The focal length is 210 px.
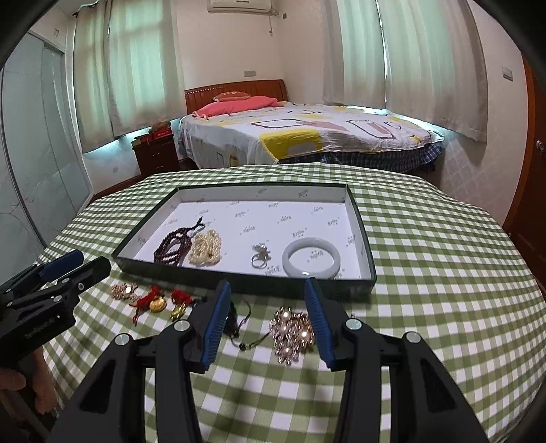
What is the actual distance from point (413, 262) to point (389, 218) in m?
0.10

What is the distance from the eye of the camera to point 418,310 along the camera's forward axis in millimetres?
167

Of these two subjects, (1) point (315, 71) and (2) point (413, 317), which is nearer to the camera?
(2) point (413, 317)

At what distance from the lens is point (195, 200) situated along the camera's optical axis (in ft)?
1.30

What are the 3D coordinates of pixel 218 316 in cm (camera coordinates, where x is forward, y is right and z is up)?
(8.7, -2.1, -3.7)

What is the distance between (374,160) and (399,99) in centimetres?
98.0

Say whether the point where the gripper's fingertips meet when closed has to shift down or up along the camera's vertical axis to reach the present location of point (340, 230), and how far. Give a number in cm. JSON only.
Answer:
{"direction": "up", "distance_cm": 4.2}

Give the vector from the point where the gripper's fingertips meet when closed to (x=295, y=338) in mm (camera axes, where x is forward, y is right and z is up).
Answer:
(32, 24, -53)

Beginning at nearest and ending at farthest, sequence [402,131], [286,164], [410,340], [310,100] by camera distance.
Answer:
[410,340], [286,164], [402,131], [310,100]

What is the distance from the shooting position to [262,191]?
365mm

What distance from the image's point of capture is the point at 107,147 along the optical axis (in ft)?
5.82

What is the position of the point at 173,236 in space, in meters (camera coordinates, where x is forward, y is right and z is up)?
(0.291, -0.138, -0.003)

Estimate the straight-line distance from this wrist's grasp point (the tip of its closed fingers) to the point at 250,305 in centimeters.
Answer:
8.6

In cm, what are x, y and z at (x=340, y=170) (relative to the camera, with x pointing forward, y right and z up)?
(51.3, 19.8, 16.8)

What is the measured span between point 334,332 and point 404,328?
0.15m

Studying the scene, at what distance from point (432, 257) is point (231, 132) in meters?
0.75

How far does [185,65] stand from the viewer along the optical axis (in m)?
1.74

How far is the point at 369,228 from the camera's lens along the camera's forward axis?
11.29 inches

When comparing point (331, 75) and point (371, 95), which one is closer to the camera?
point (371, 95)

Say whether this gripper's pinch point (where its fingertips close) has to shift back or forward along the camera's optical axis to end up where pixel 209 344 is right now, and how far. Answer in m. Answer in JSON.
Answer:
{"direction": "back", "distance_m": 0.059}

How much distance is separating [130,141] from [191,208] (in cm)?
233.6

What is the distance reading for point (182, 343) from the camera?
66mm

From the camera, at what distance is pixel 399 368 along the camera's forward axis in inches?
2.12

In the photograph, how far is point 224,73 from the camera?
6.599ft

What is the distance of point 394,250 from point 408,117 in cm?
159.3

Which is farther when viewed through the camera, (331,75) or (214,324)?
(331,75)

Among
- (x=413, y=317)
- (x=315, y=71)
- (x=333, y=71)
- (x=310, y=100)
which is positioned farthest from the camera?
(x=310, y=100)
